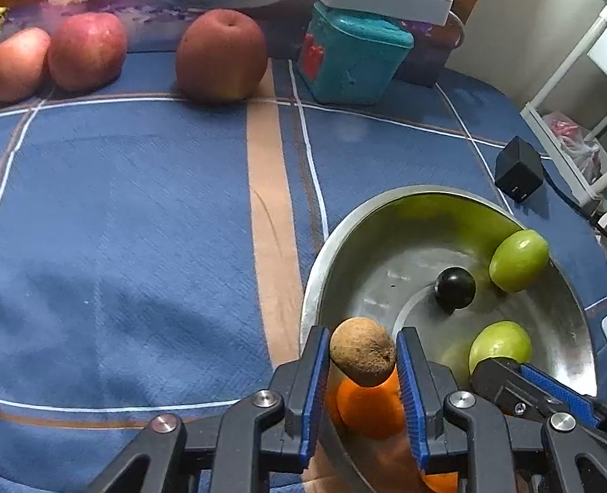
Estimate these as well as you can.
Operator: ok so the spot at pixel column 414, row 419 and the spot at pixel column 257, row 351, which one is further away from the camera in this shot
Robot: The spot at pixel column 257, row 351
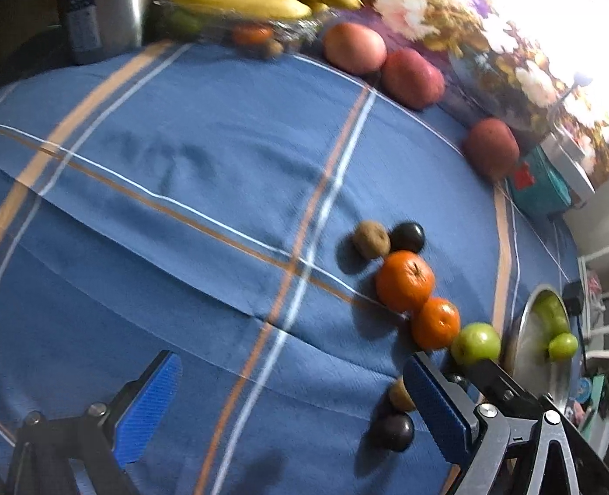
Operator: ok so the spot at pixel column 115, row 288 and the spot at pixel column 189, row 127, which one is further away from the camera in this shot
Robot: The spot at pixel column 189, row 127
